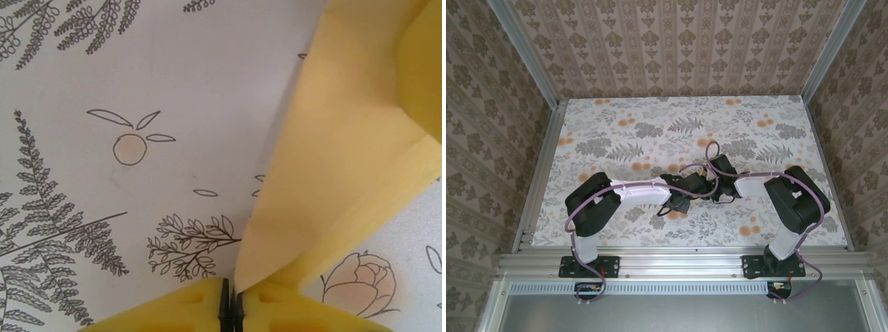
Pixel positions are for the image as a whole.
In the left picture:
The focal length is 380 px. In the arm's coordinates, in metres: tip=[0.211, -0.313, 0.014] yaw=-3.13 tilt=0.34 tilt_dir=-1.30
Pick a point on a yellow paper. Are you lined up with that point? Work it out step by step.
Yellow paper: pixel (348, 166)
Spot straight below the gripper: (232, 290)
Offset right in the picture ≈ 0.027 m
Offset up in the picture ≈ 0.033 m
Picture right, in the arm's axes = (cos(yaw), sin(yaw)) = (cos(-3.13), sin(-3.13)) = (-1.000, -0.012)
Picture up, in the arm's axes = (-sin(yaw), cos(yaw)) = (0.012, -1.000)
Move = offset right × picture right + offset up × picture up = 0.027 × (-1.000, -0.012) + 0.033 × (0.012, -1.000) = (-0.027, -0.033) m
Goal = tip + move = (0.211, -0.313) + (-0.027, -0.033) = (0.184, -0.346) m
Distance to move = √((-0.027)² + (-0.033)²) = 0.043 m
Lined up (within 0.02 m)? 0.043 ≥ 0.02, so no
